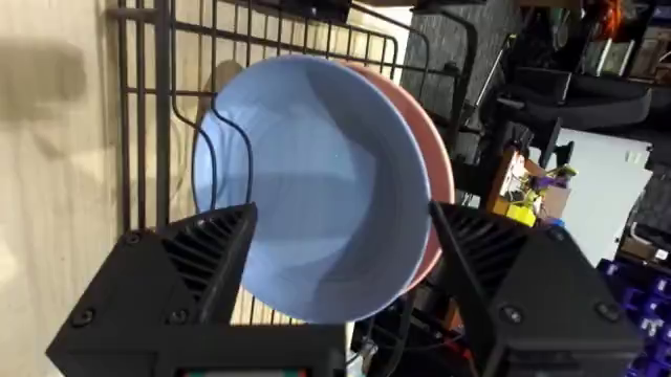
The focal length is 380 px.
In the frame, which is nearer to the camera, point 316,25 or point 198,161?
point 198,161

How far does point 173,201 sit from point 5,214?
0.094m

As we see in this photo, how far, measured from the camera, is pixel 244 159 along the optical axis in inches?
10.83

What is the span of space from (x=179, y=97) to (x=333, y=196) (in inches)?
4.91

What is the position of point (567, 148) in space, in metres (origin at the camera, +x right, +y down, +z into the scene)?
(1.749, -0.269, 2.942)

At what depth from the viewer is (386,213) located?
24.1 cm

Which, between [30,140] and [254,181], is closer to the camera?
[30,140]

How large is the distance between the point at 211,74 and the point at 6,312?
190 millimetres

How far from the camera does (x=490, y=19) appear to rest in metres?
2.869

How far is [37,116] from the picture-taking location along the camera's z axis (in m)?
0.206

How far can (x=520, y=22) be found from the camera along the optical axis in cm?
335.2

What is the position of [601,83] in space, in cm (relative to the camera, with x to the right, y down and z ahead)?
(178.4, -68.4, 261.2)

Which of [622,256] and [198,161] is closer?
[198,161]

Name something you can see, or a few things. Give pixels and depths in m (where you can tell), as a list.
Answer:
- pink plate (438, 168): 0.235 m
- rack (157, 125)
- glossy medium-blue round plate (314, 199): 0.267 m

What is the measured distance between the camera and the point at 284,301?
10.45 inches

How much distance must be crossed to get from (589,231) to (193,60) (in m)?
4.613

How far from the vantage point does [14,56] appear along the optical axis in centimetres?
19.2

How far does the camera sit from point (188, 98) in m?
0.265
